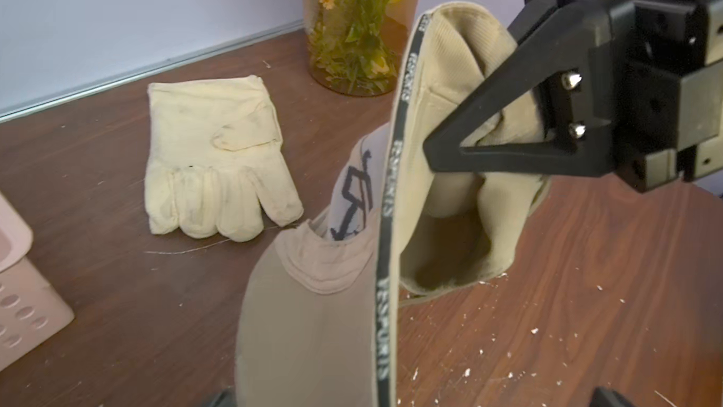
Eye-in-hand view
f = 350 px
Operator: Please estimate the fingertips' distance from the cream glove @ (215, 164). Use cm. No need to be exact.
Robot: Approx. 35cm.
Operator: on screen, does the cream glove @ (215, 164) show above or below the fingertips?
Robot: Above.
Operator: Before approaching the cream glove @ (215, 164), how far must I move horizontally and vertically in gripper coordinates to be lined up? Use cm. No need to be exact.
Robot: 20cm left; 5cm down.
